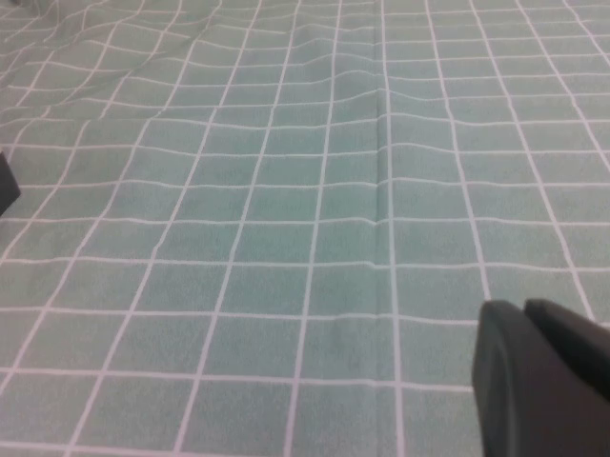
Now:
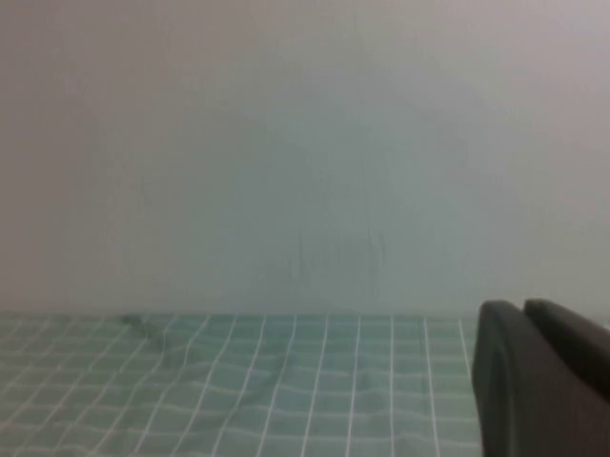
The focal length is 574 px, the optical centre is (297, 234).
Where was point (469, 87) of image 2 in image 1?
out of view
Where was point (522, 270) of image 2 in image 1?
out of view
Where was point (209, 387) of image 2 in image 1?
[111, 46]
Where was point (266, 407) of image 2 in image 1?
[181, 61]
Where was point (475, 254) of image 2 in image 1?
out of view
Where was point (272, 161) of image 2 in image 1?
out of view
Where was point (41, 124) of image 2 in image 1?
out of view
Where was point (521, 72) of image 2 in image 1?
out of view
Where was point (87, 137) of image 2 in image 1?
out of view
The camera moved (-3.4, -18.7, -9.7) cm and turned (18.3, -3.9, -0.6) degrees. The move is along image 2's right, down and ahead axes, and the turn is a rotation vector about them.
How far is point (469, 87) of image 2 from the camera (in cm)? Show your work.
In image 1: out of view, so can't triangulate
Depth by eye ≈ 68.5 cm
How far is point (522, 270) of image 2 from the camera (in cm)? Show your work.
In image 1: out of view, so can't triangulate
Depth by eye ≈ 77.7 cm
